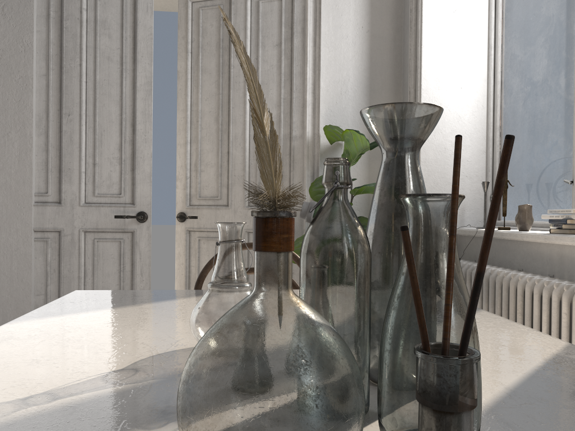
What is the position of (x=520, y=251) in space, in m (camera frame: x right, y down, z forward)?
(1.21, 0.17, 2.60)

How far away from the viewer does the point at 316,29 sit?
3559mm

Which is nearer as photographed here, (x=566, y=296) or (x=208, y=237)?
(x=566, y=296)

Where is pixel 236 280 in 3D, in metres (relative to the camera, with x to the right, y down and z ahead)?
(-0.09, 0.10, 0.82)

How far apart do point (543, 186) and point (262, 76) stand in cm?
206

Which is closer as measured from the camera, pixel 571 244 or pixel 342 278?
pixel 342 278

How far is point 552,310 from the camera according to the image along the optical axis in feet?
6.69

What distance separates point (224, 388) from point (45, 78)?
11.9ft

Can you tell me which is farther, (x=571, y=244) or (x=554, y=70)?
(x=554, y=70)

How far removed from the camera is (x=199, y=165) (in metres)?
3.85

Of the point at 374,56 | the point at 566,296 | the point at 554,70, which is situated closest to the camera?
the point at 566,296

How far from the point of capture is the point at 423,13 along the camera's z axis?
3.28 metres

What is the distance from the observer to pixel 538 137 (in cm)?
284

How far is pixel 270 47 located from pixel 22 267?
234 cm

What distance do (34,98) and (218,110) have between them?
127cm

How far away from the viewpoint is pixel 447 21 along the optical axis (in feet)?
10.8

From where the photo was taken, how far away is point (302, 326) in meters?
0.39

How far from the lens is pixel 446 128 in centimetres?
331

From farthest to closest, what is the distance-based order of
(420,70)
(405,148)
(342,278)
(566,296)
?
(420,70)
(566,296)
(405,148)
(342,278)

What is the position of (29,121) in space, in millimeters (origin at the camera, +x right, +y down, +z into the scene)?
(-1750, -667, 3377)

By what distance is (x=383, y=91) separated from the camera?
3.63 meters

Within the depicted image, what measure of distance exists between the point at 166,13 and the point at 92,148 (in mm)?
39821

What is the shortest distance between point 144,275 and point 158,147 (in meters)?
41.8
